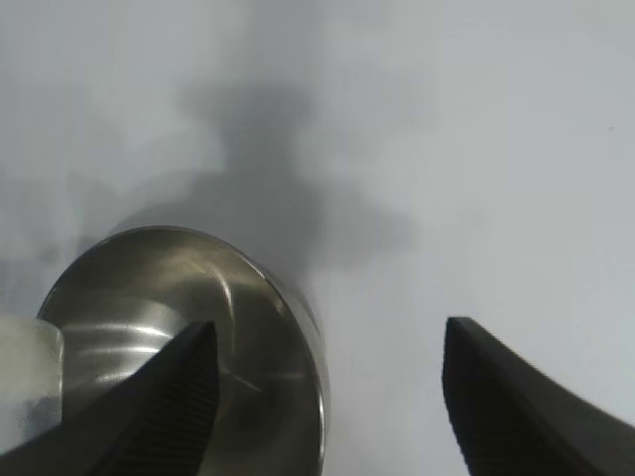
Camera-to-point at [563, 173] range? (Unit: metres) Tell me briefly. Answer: The depth of the point at [563, 173] is 0.321 m.
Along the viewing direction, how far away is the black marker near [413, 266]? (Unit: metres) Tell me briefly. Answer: I don't see a black marker.
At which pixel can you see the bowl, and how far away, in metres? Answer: [179, 306], 0.371 m
